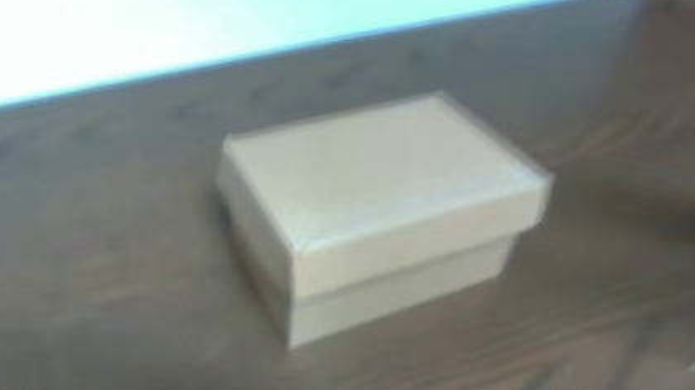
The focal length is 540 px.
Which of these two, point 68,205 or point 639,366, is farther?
point 68,205

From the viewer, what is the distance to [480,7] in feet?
2.952

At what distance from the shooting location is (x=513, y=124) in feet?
2.120

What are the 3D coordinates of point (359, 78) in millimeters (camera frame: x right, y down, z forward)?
(14, -147, 700)

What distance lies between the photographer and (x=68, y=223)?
0.459 m

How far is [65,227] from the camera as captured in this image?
45.5cm

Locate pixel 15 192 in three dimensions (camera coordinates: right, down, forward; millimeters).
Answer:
(-317, -3, 483)

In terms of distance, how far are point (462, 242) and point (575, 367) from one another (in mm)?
127

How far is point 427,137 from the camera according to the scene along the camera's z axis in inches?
16.65

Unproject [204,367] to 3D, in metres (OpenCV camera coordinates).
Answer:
(-0.101, 0.122, 0.365)

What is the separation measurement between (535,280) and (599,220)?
0.114m

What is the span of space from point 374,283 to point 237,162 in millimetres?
129

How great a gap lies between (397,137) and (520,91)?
349 mm

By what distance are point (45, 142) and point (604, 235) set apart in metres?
0.563

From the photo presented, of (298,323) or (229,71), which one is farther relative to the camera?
(229,71)

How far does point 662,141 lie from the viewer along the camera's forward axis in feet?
2.123

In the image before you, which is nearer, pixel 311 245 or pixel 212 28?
pixel 311 245

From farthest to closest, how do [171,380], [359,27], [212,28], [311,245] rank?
[359,27] > [212,28] > [171,380] > [311,245]

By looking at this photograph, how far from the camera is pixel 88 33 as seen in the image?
24.10 inches

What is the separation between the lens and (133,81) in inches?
25.74

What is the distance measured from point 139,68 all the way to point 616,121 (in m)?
0.579

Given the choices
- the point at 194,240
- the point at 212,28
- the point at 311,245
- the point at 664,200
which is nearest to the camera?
the point at 311,245

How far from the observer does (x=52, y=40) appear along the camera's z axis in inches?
23.39
